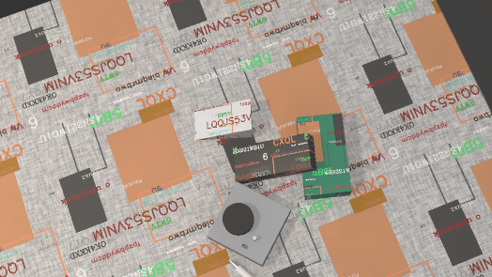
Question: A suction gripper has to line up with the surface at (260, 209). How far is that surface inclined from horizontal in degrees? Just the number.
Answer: 0

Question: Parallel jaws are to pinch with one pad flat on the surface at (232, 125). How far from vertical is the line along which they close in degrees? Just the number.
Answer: 26

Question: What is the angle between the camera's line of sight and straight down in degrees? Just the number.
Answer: 15

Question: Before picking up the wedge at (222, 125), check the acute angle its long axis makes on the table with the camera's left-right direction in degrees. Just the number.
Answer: 3

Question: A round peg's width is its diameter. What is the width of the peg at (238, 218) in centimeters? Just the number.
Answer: 4

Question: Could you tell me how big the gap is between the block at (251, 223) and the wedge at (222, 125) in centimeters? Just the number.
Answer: 6

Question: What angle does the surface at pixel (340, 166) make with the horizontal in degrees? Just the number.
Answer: 0

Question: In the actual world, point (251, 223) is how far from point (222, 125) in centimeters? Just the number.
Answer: 14

